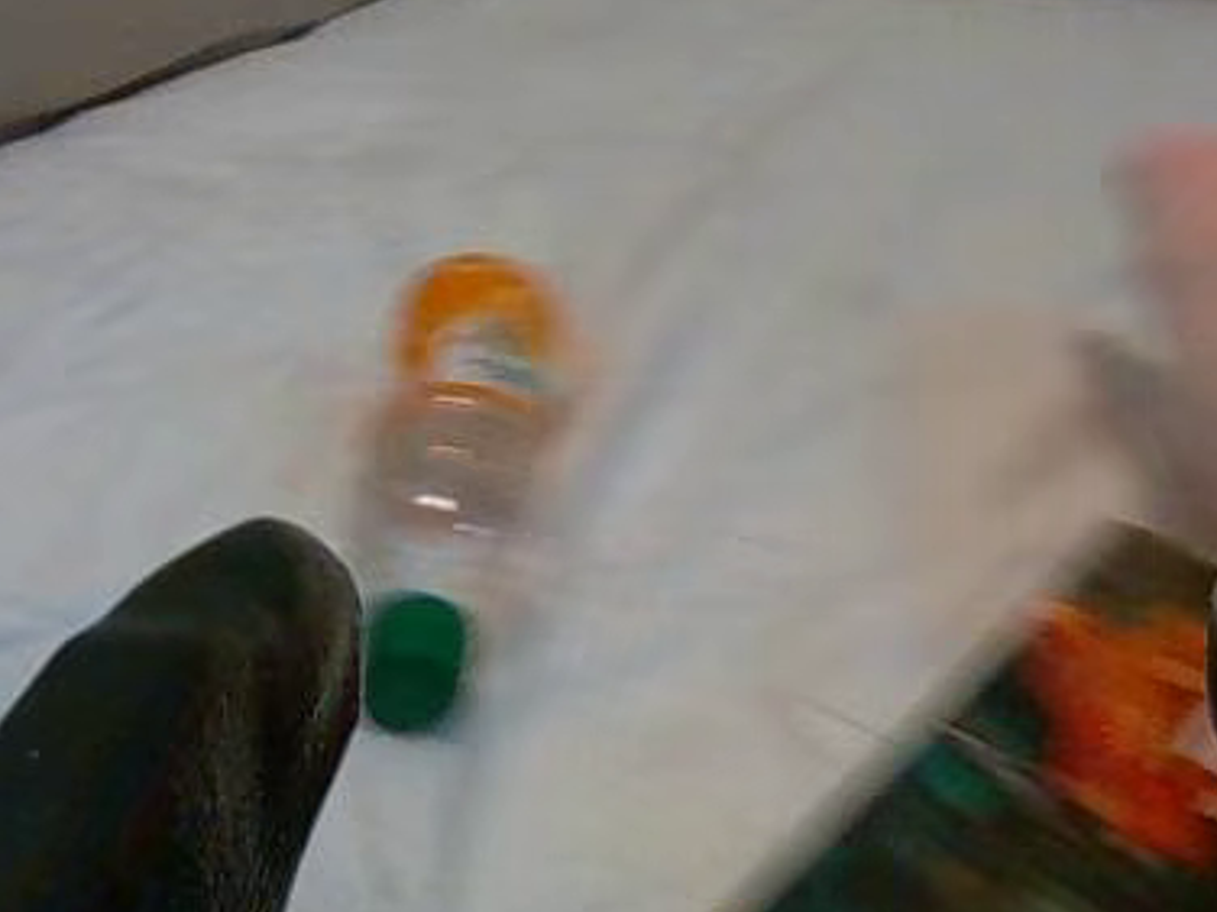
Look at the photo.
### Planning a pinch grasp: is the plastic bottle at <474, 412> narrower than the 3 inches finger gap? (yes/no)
Yes.

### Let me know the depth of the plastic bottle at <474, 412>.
That's 392 millimetres.

